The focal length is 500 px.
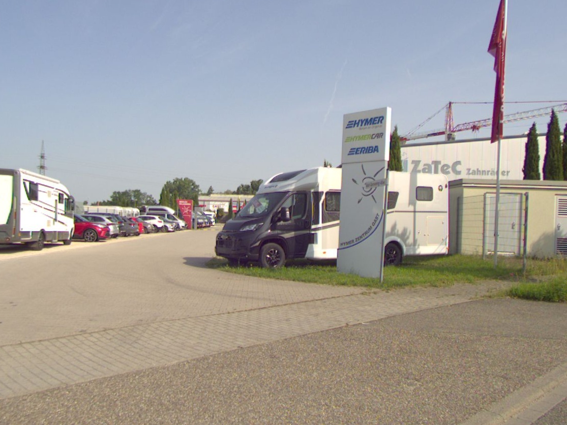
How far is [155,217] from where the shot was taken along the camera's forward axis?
4543 cm

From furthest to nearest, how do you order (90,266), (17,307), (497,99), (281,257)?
(497,99), (281,257), (90,266), (17,307)

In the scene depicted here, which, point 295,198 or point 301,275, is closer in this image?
point 301,275

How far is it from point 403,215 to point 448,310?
7362 millimetres

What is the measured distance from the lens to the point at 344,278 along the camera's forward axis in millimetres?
11251

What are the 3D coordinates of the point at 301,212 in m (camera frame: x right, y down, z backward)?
(0.48, 0.00, -14.01)

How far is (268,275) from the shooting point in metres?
11.5

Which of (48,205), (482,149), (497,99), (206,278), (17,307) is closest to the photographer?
(17,307)

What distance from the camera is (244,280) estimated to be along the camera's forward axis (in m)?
10.7

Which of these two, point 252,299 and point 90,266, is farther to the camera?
point 90,266

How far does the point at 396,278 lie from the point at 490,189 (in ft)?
30.3

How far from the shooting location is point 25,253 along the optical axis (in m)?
16.1

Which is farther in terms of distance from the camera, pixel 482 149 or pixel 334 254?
pixel 482 149

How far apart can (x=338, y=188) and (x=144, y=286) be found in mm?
6592

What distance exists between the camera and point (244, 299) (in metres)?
8.20

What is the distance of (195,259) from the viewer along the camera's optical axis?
1580cm

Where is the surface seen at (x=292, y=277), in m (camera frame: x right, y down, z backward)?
(0.19, 1.38, -11.25)

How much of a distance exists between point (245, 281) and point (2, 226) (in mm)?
10472

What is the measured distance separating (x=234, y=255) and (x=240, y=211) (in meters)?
1.84

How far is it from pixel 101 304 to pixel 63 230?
613 inches

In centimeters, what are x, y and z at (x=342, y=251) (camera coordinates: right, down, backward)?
(148, 95, -1312)

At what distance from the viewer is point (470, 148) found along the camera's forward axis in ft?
155

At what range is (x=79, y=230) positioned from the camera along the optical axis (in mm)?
25863
